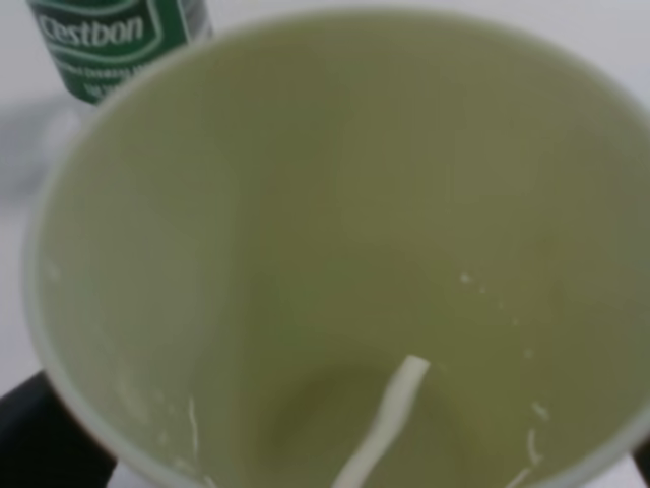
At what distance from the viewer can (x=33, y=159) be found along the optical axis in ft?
0.842
